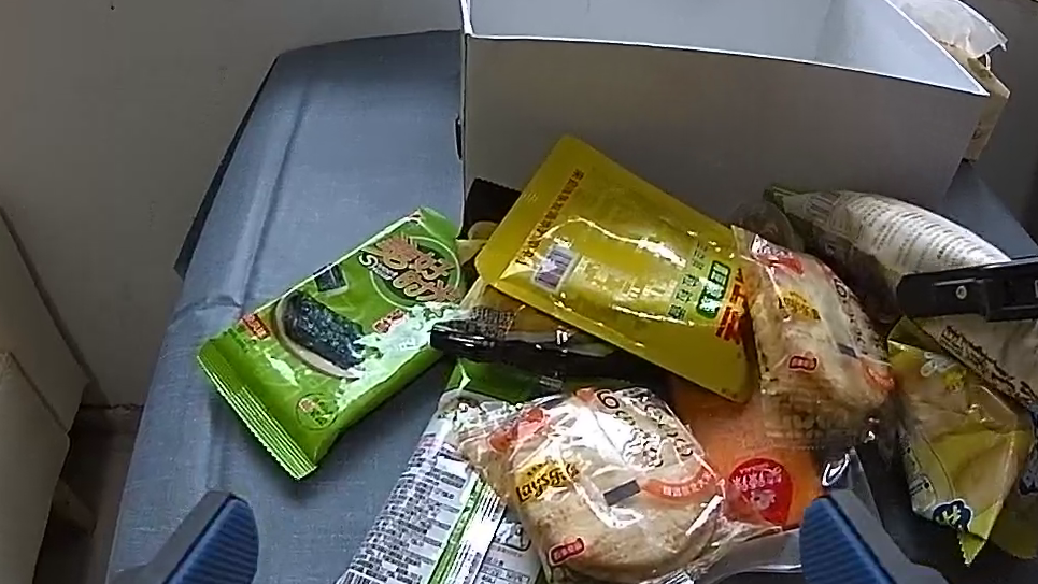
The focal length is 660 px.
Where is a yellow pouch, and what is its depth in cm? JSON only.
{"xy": [596, 246], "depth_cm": 27.4}
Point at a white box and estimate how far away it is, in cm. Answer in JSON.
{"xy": [727, 67], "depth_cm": 27.8}
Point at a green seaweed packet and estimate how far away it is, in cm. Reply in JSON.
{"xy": [303, 368], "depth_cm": 26.9}
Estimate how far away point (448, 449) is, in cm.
24.9
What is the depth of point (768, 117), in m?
0.300
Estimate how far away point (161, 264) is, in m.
0.665
